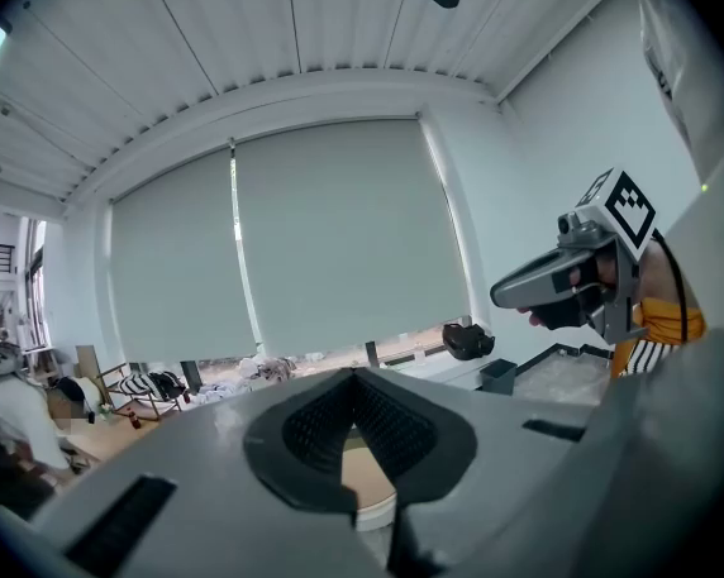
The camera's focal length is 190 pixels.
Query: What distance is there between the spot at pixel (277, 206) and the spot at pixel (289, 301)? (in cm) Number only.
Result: 75.4
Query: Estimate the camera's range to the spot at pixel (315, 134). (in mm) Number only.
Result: 1336
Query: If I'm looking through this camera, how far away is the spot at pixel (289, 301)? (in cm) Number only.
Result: 138.7
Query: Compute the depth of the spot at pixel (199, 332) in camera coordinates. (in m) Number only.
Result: 1.303
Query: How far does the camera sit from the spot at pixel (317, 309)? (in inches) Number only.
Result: 55.7
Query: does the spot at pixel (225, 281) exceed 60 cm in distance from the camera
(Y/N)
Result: Y
